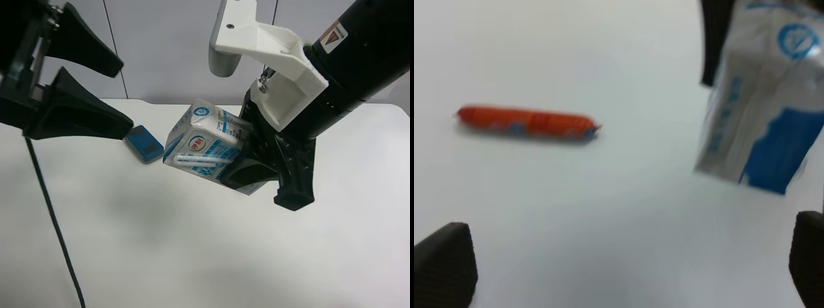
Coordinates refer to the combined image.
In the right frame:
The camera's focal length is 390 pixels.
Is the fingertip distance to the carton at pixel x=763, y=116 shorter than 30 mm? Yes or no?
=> No
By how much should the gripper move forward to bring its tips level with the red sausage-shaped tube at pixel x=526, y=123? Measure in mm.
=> Estimated 321 mm.
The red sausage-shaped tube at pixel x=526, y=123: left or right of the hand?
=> Confirmed: left.
